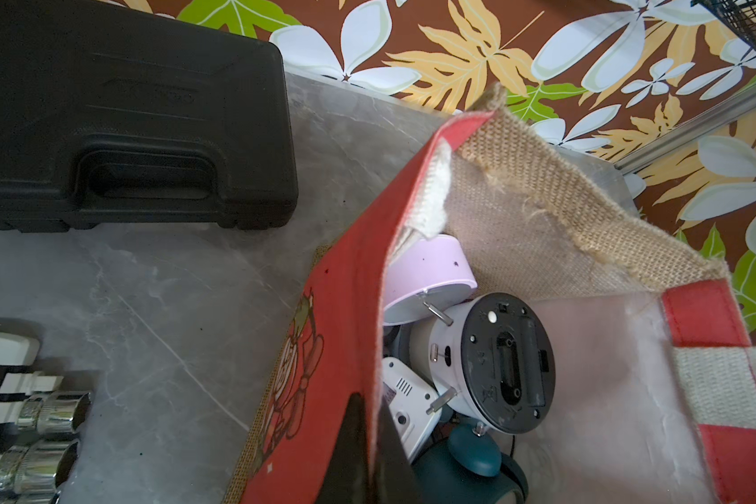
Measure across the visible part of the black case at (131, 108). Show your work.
True size ≈ 18.7 cm
Edges: (103, 221), (155, 15)
Size in pixels = √((155 − 103)² + (221 − 15)²) = 212 px
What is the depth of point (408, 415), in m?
0.212
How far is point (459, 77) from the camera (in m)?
0.486
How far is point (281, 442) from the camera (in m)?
0.135
